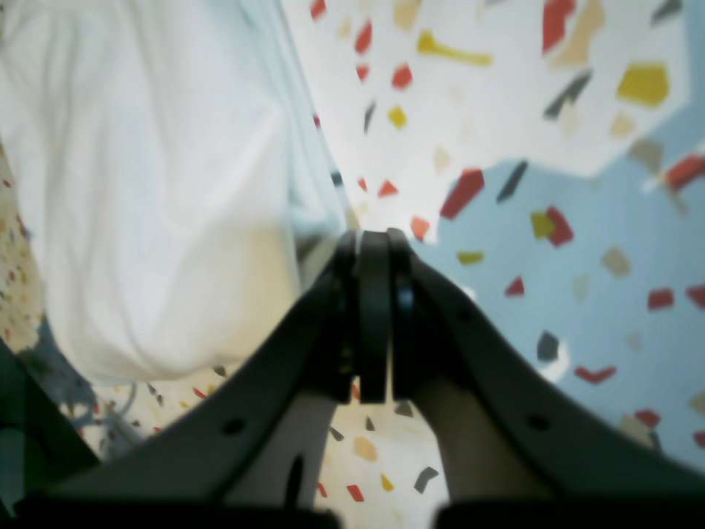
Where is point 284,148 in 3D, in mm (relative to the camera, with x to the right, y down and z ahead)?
(-30, -52, 183)

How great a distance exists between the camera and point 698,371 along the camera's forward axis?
0.10 meters

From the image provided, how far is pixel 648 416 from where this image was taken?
11.2cm

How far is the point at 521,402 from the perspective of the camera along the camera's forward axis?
0.194 feet

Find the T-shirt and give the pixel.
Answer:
[153, 220]

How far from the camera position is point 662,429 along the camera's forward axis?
11.0 centimetres

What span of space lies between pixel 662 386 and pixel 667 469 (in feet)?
0.26

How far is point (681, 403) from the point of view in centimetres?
10.7

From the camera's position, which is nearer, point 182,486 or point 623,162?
point 182,486

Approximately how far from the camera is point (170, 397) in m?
0.27

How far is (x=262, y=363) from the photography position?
0.237 ft

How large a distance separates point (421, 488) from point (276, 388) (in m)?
0.13

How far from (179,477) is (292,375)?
0.02 meters

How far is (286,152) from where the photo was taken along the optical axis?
18.3 cm

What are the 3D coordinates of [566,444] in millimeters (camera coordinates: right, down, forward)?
(28, 24, 51)

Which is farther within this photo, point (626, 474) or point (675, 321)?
point (675, 321)
